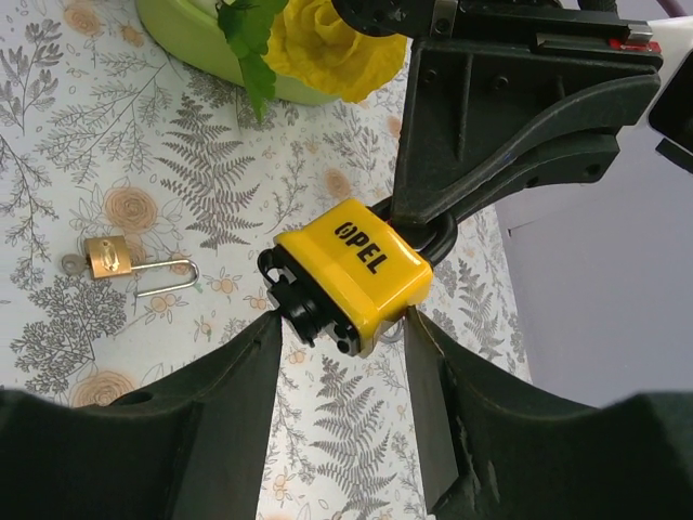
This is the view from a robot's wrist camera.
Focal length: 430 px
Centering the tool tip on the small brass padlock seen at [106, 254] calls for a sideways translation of 17.3 cm left.
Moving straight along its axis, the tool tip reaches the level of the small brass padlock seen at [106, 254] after 12.0 cm.
